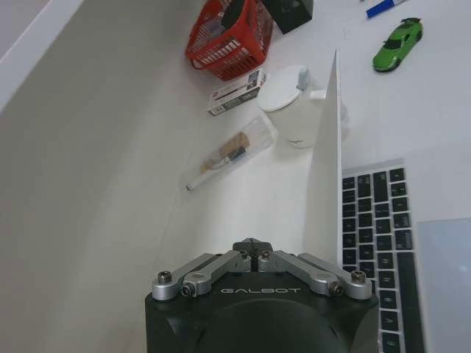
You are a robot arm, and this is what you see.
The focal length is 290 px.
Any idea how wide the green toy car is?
Close to 3.9 cm.

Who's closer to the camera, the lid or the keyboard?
The keyboard.

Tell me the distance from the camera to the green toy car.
Roughly 40.7 cm from the viewpoint.

